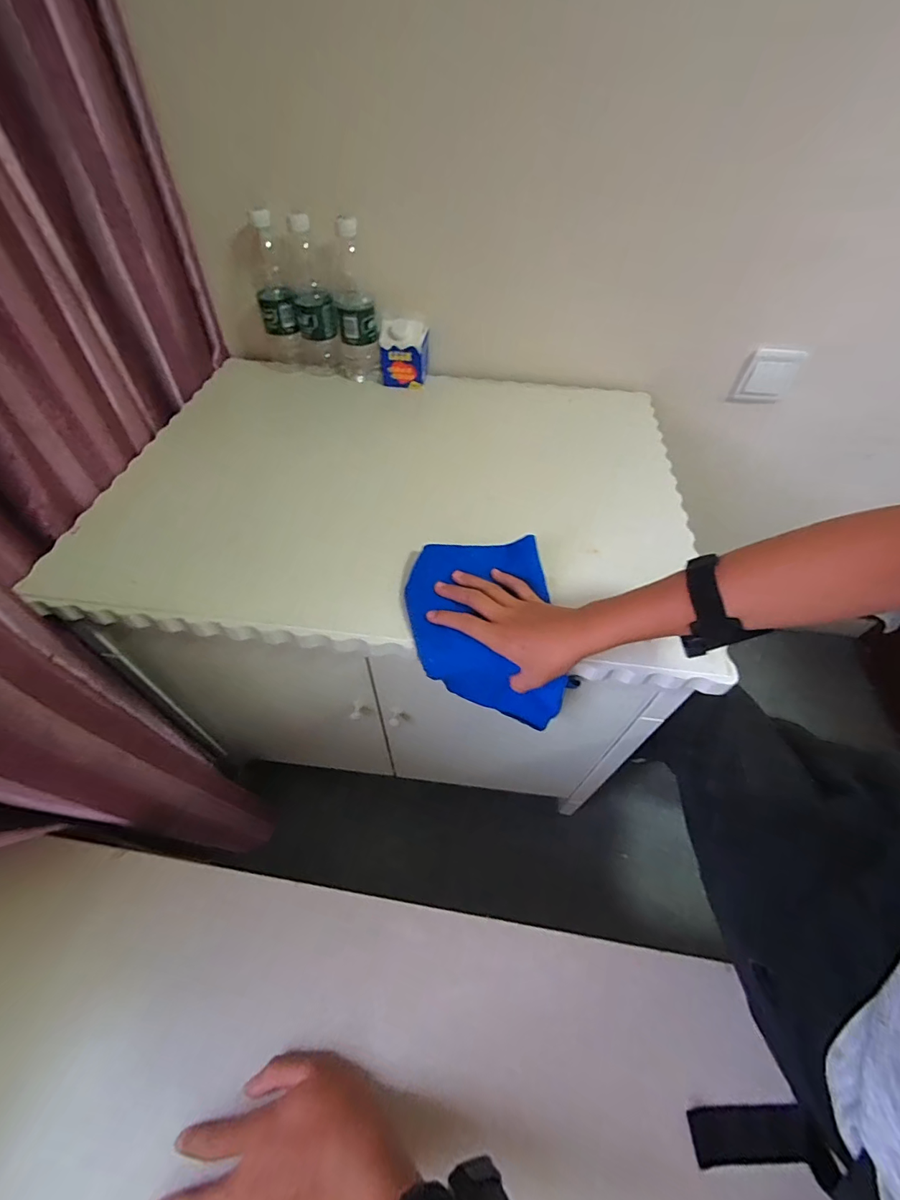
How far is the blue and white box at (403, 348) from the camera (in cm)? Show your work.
Edges: (403, 318), (403, 388)
Actual size ≈ 12.2 cm
Apparent size = 388 − 318 = 70 px
Focal length ≈ 450 px
Depth = focal length × actual size / apparent size = 450 × 12.2 / 70 = 78.4 cm
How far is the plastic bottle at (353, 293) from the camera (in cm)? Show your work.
Edges: (345, 217), (364, 382)
Actual size ≈ 27.5 cm
Apparent size = √((364 − 345)² + (382 − 217)²) = 166 px
Depth = focal length × actual size / apparent size = 450 × 27.5 / 166 = 74.5 cm
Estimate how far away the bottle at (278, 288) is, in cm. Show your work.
Edges: (256, 209), (288, 364)
Actual size ≈ 26.6 cm
Apparent size = √((288 − 256)² + (364 − 209)²) = 158 px
Depth = focal length × actual size / apparent size = 450 × 26.6 / 158 = 75.8 cm
